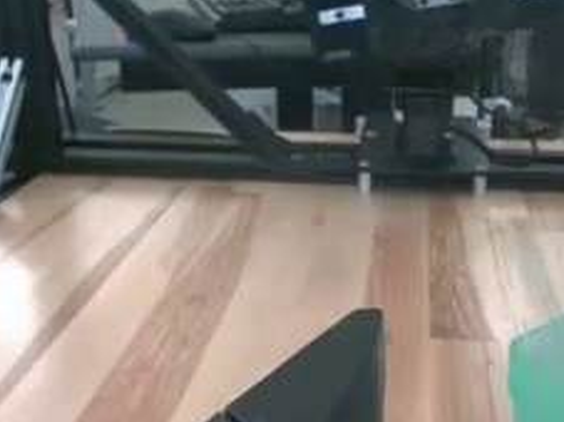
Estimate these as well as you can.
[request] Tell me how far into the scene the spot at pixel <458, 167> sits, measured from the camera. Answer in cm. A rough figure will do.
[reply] That's 73 cm.
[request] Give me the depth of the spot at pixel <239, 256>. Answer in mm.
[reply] I'd say 614 mm.
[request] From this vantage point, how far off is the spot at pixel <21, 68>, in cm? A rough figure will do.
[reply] Maybe 77 cm.
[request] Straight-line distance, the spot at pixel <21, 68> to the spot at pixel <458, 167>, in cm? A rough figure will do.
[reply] About 40 cm.
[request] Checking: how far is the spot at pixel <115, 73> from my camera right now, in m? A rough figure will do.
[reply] Roughly 1.08 m.
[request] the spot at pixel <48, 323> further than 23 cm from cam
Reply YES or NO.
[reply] YES.
